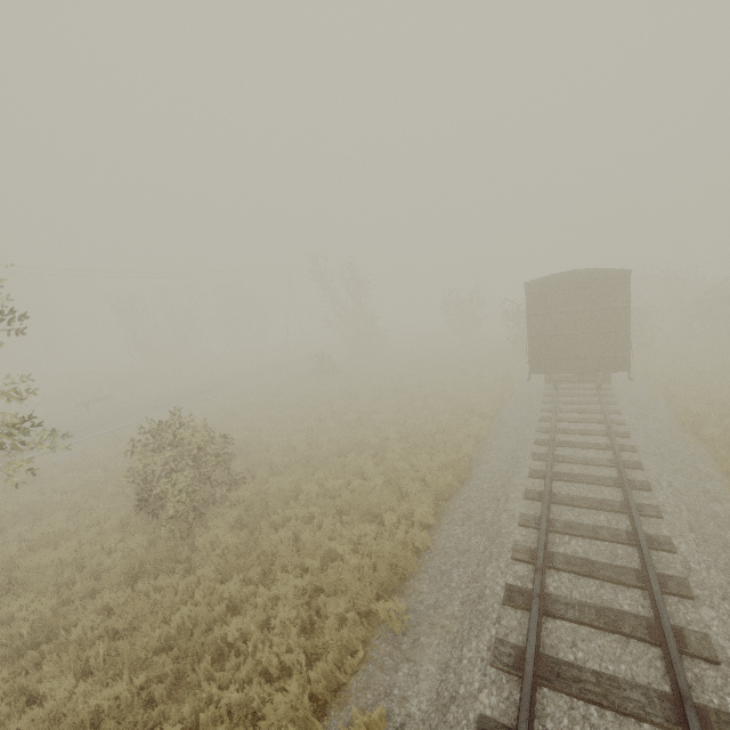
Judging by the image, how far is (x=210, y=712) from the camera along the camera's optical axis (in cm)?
502

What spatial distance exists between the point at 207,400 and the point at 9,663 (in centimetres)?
1927

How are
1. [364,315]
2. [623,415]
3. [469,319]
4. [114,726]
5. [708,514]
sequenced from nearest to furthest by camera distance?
1. [114,726]
2. [708,514]
3. [623,415]
4. [364,315]
5. [469,319]

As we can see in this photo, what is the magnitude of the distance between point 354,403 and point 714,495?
14082mm

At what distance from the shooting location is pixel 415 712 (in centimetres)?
447

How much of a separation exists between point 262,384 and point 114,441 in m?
11.3

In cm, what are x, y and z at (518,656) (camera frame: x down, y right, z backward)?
(381, 200, -477)

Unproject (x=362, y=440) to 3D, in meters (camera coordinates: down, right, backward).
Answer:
(2.92, -0.11, -14.06)

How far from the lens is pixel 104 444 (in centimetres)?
1725

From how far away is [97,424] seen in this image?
69.9 ft

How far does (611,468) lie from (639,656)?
17.6 feet

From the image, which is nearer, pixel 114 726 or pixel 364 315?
pixel 114 726

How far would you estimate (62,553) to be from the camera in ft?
28.1

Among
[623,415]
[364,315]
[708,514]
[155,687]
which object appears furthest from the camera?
[364,315]

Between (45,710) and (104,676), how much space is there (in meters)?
0.75

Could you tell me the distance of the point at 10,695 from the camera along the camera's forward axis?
5.78 metres

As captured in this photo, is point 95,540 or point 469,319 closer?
point 95,540

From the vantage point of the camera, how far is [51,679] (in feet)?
18.9

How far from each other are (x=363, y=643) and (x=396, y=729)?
64.9 inches

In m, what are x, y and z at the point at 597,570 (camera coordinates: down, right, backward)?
(3.38, 3.81, -5.98)
